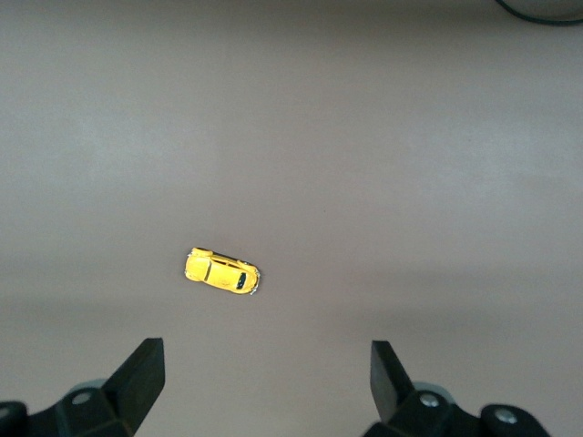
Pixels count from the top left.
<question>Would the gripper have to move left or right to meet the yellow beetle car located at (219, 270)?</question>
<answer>Left</answer>
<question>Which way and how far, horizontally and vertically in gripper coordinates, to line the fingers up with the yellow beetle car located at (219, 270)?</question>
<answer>9.1 cm to the left / 5.1 cm down</answer>
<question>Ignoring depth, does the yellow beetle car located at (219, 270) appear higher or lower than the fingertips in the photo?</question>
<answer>Higher</answer>
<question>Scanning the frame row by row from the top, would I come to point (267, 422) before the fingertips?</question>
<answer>No</answer>
